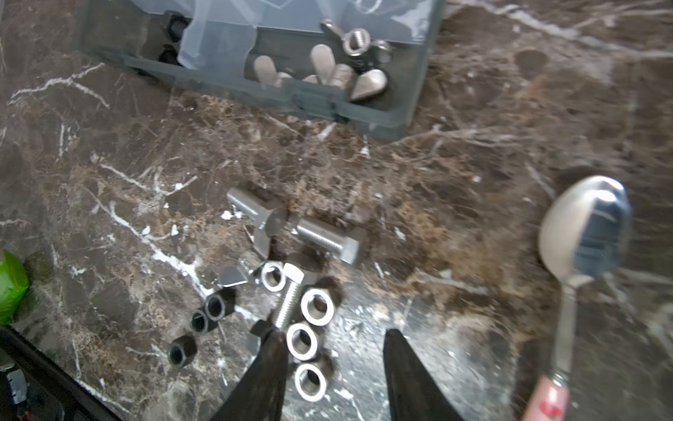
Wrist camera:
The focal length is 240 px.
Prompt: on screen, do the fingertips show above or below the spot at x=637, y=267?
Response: In the picture, the fingertips are below the spot at x=637, y=267.

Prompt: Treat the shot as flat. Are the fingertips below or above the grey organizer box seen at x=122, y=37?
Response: The fingertips appear below the grey organizer box seen at x=122, y=37 in the shot.

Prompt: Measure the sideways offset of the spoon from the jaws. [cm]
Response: It comes to 12.2 centimeters to the right.

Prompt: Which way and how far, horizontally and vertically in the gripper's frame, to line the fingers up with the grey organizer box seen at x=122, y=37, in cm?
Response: It's 20.7 centimeters to the left and 12.3 centimeters up in the gripper's frame.

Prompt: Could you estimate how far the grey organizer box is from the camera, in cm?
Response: It's 23.2 centimeters away.

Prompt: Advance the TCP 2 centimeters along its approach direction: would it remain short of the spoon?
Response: Yes.

